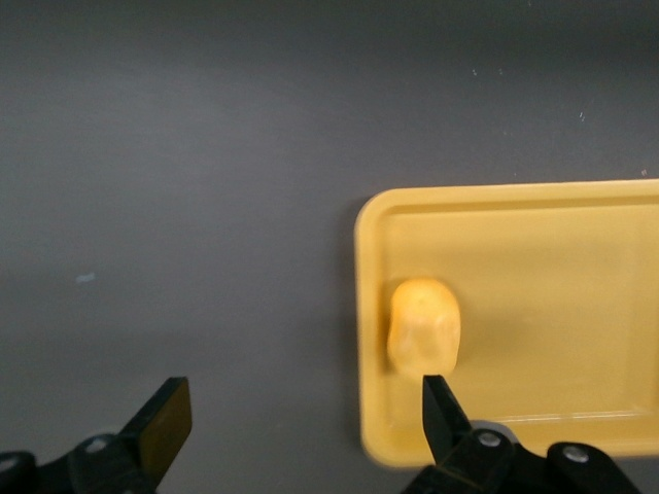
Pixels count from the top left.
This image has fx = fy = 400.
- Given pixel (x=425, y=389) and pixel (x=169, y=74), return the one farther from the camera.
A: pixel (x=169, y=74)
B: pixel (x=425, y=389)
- A
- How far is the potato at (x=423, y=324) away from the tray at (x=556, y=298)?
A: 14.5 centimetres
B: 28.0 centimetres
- A
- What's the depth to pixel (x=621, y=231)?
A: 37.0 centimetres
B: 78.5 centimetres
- A
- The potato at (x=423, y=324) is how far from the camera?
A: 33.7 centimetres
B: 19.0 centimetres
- A
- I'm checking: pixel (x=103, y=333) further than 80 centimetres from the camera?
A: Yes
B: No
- B
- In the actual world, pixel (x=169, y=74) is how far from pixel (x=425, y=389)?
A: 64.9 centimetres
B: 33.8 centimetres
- B
